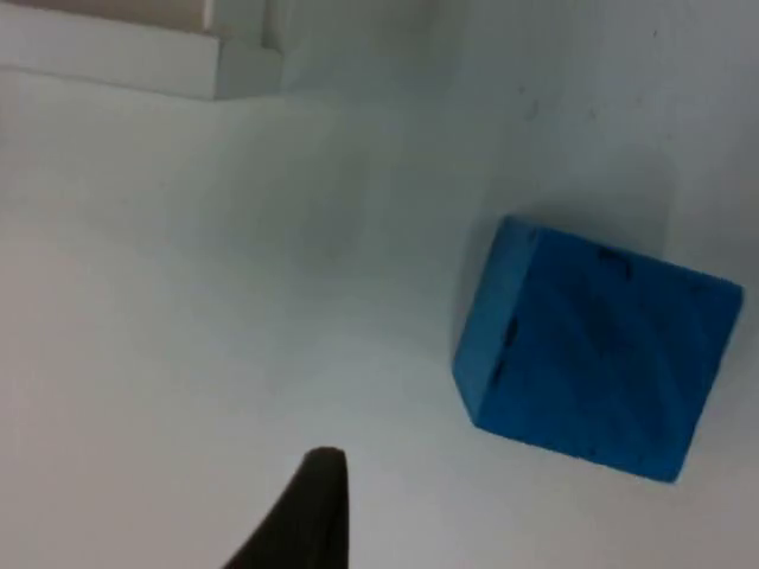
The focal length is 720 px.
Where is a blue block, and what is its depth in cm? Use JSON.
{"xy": [591, 349], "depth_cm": 16.3}
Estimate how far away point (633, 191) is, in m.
0.21
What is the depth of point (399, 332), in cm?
21.1
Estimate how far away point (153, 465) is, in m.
0.22
